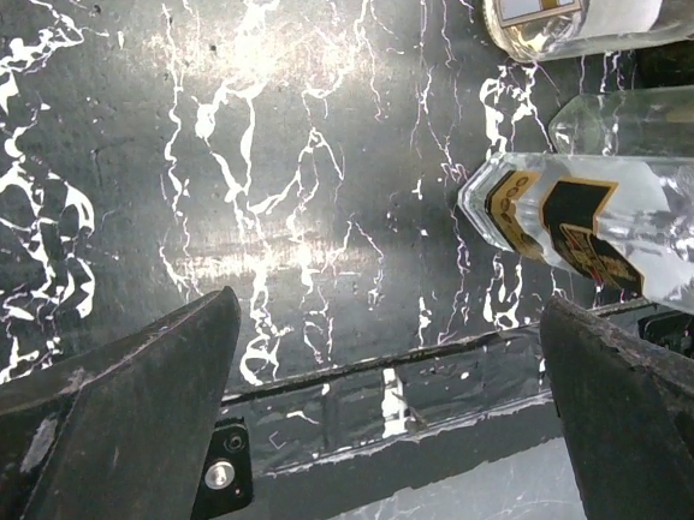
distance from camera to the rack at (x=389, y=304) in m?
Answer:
0.408 m
